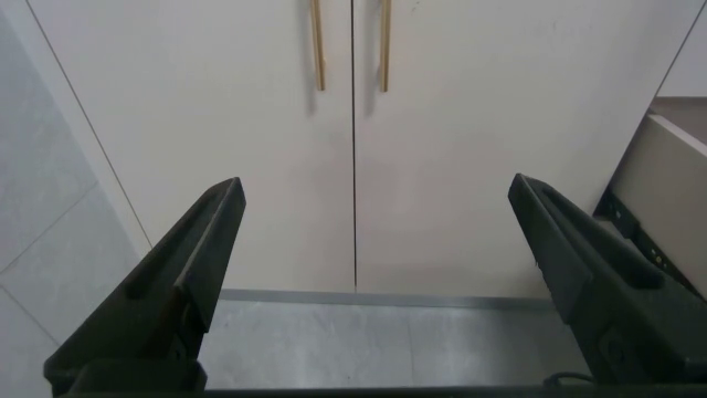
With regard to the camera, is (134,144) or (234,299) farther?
(234,299)

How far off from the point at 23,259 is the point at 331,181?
44.4 cm

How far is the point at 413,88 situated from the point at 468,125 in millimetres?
98

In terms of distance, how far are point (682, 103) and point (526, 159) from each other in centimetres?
21.9

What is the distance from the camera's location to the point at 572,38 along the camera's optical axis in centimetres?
42.9

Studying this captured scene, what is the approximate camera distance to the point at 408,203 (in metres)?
0.603

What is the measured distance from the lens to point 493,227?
2.055 ft

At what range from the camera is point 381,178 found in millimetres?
574

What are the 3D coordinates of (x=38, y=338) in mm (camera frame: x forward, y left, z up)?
(514, 454, -191)

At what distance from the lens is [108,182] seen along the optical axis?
598 millimetres

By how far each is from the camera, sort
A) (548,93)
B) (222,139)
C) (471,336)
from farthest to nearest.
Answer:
(471,336) > (222,139) > (548,93)

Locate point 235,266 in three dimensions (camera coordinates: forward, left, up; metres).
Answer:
(0.716, 0.230, -0.120)

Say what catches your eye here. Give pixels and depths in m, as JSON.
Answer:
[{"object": "cabinet doors", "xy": [354, 144], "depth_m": 0.539}]

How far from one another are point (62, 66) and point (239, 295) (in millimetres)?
563

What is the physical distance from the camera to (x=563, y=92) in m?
0.472

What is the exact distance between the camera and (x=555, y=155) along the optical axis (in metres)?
0.532

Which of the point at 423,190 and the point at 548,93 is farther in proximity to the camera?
the point at 423,190

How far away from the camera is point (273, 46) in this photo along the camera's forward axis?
45.4 centimetres
